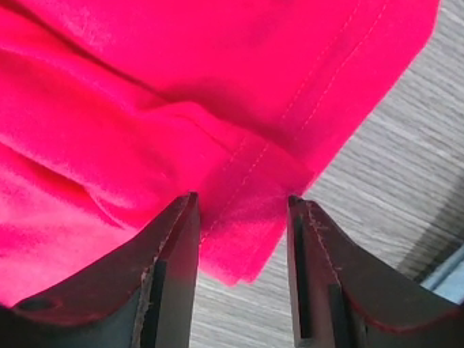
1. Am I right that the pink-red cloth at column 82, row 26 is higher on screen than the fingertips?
Yes.
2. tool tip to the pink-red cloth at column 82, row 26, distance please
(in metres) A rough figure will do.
The Euclidean distance from the gripper fingertips to the pink-red cloth at column 82, row 26 is 0.07 metres.
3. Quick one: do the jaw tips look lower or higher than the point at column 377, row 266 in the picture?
The jaw tips are higher in the picture.
